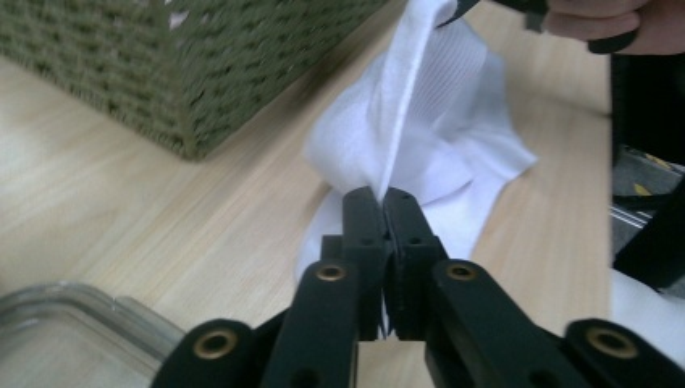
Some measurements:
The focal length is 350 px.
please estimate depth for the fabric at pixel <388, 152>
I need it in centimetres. Seen from the camera, the fabric at pixel <388, 152> lies at a depth of 11.1 cm.
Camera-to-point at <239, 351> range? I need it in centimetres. The point at <239, 351> appears at a camera distance of 5.4 cm.
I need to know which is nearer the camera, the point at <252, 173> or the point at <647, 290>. Weighing the point at <252, 173> against the point at <647, 290> for camera distance, the nearer is the point at <252, 173>.
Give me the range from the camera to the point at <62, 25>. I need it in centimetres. The depth of the point at <62, 25> is 16.4 cm.
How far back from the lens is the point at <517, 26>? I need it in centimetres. The point at <517, 26> has a depth from the camera of 37.7 cm.
